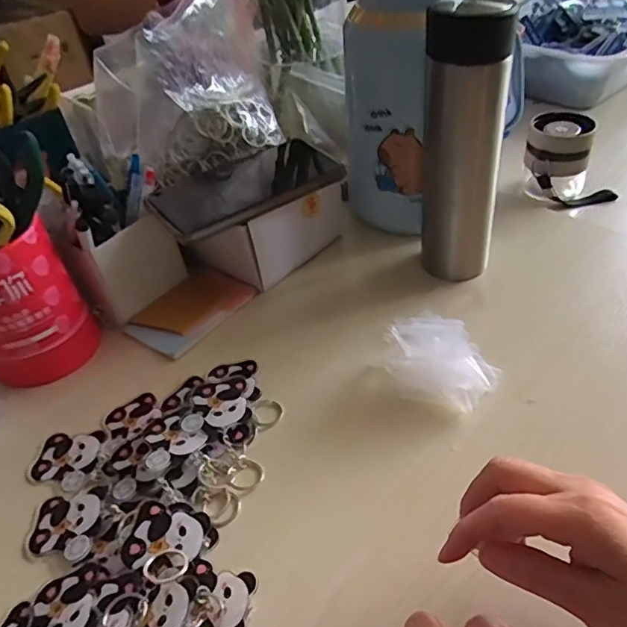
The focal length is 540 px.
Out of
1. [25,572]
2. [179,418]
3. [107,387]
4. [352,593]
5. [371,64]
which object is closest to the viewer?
[352,593]

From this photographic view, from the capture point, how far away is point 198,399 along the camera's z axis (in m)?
0.408

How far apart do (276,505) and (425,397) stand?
0.132m

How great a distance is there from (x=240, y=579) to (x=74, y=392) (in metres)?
0.223

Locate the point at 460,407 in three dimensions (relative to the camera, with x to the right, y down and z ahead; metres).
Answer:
(0.108, 0.069, 0.382)

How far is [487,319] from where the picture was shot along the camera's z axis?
0.448 m

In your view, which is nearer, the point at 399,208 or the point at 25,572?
the point at 25,572

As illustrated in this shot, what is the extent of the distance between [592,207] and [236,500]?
18.97 inches

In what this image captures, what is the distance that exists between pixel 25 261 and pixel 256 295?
0.187 meters

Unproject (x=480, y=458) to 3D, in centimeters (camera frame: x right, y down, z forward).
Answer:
(11.4, 9.9, 35.4)

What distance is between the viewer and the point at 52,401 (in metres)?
0.446

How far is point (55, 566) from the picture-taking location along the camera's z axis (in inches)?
13.26

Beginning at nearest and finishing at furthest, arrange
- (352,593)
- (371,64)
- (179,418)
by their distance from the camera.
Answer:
(352,593), (179,418), (371,64)

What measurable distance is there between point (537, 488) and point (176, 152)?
1.403 ft

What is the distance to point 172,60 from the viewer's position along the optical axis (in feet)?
1.574

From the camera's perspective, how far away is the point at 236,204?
2.062ft

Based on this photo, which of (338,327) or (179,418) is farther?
(338,327)

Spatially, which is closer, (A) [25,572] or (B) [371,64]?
(A) [25,572]

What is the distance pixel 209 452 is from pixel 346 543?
11.5cm

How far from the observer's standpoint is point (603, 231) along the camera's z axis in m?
0.526

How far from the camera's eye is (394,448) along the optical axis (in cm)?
37.2

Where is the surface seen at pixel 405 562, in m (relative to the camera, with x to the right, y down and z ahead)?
(0.055, 0.149, 0.310)

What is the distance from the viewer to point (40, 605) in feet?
1.038
